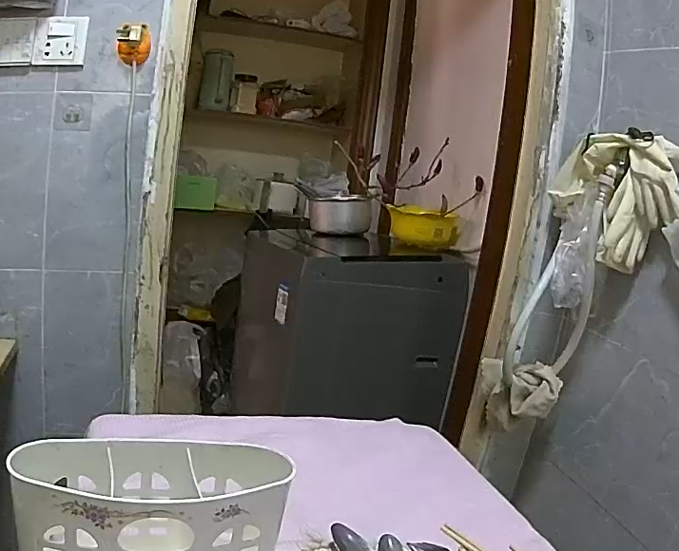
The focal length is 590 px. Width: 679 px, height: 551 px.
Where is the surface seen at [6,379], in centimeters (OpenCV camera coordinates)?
(-56.7, 15.6, 87.6)

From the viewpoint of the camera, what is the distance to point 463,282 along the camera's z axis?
1592mm

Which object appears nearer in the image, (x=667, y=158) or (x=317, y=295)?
(x=667, y=158)

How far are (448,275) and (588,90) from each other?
64.7 centimetres

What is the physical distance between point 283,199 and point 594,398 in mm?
1445

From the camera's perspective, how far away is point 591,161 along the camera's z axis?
1.017 m

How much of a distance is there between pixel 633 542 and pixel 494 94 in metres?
1.194

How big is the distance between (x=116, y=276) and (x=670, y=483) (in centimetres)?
100.1

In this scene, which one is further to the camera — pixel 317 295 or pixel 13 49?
pixel 317 295

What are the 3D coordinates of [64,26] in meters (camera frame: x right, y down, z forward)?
(-0.408, -0.426, 0.806)

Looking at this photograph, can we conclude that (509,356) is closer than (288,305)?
Yes

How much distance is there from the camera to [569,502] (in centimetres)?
107.8

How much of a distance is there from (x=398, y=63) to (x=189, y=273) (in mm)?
1138

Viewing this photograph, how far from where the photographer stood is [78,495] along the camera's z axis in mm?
293

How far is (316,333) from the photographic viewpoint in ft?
4.755

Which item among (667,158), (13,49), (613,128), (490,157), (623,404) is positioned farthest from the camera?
(490,157)

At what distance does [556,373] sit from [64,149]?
39.03 inches

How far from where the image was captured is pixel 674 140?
3.051 ft

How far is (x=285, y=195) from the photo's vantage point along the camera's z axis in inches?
87.47

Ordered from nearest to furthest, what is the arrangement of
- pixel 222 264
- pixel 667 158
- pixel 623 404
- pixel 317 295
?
pixel 667 158
pixel 623 404
pixel 317 295
pixel 222 264

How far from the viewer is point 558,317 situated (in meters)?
1.150

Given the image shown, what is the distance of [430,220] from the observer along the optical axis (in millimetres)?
1630

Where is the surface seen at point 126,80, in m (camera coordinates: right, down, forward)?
(-0.323, -0.330, 0.867)
